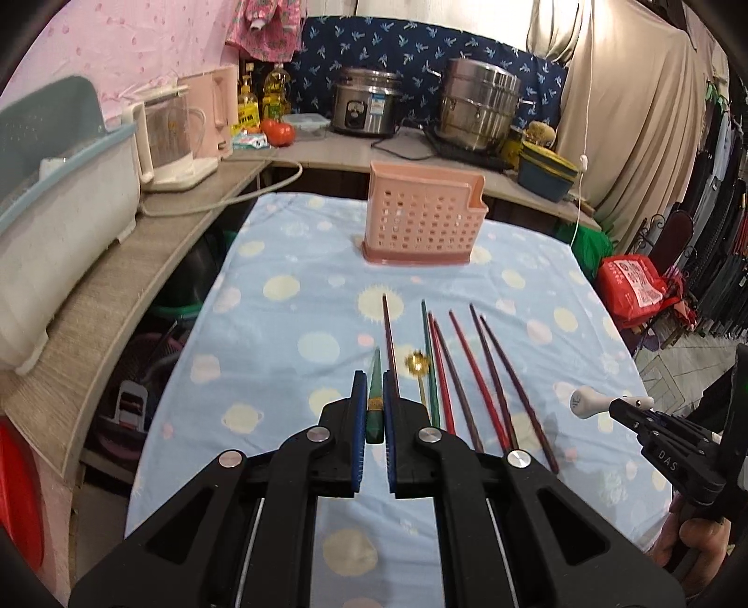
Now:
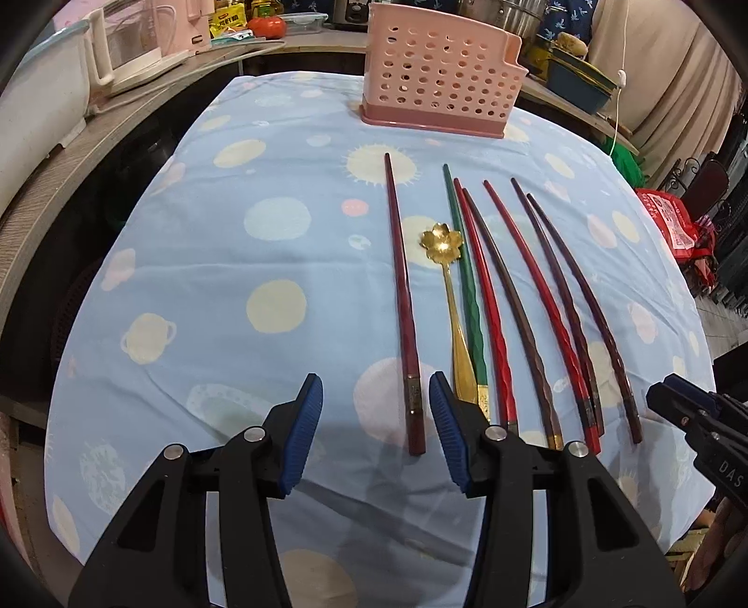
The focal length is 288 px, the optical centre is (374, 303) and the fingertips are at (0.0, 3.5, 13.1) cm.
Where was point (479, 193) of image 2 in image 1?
[445, 321]
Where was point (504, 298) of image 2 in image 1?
[455, 393]
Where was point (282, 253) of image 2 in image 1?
[325, 371]
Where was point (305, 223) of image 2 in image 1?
[336, 352]
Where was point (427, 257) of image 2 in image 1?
[409, 372]
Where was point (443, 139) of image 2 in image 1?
[423, 275]
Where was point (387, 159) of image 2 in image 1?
[384, 300]
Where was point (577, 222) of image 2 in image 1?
[518, 329]
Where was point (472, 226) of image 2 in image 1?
[438, 348]
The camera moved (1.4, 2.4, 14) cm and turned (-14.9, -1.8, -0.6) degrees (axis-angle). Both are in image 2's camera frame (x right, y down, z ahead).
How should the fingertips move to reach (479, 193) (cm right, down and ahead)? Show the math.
In image 1: (445, 321)
Lens distortion: too large to triangulate
Estimated depth ~ 22.8 cm
Right of the camera ~ 9.2 cm
Down from the camera ~ -9.7 cm
Offset = (right, down, depth) - fingertips = (9.2, -9.7, 22.8) - (0.0, 3.5, 13.1) = (9.2, -13.2, 9.7) cm
Between the fingers? no
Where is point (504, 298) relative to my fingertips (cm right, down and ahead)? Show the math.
In image 1: (455, 393)
Lens distortion: small
Corrected for the turn = (455, 393) rotated by (14.9, 1.8, 0.6) degrees = (460, 317)
Disparity in x = 460 - 504 = -44 px
Pixels from centre = 460 - 374 = 86 px
Depth = (focal length * move right - pixels from centre * move ahead) / disparity = (288 * 1.4 - 86 * 14) / (-44) = (403.2 - 1204) / (-44) = -800.8 / (-44) = 18.2 cm
Right of the camera ~ 8.8 cm
Down from the camera ~ -0.4 cm
Offset = (right, down, depth) - fingertips = (8.8, -0.4, 18.2) - (0.0, 3.5, 13.1) = (8.8, -3.9, 5.1) cm
Between the fingers? no
